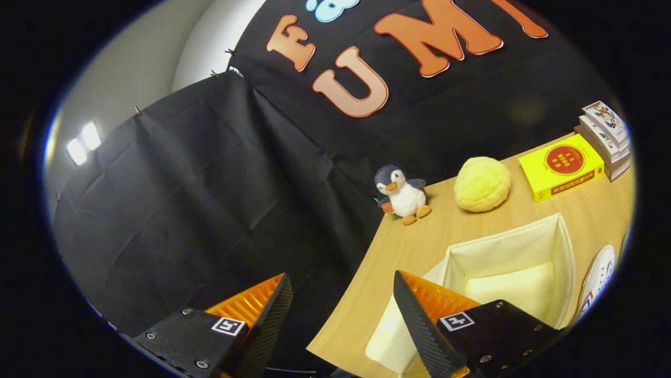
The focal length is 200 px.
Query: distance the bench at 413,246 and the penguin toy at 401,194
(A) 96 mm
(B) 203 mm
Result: (B) 203 mm
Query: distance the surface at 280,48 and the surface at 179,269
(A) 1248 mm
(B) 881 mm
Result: (A) 1248 mm
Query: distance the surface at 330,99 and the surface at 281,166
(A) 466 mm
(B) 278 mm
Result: (A) 466 mm
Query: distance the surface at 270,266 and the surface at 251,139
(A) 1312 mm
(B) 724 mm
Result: (B) 724 mm
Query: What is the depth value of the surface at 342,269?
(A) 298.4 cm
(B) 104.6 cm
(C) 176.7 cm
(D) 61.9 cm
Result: (B) 104.6 cm
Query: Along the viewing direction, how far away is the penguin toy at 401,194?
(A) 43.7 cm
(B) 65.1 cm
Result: (B) 65.1 cm
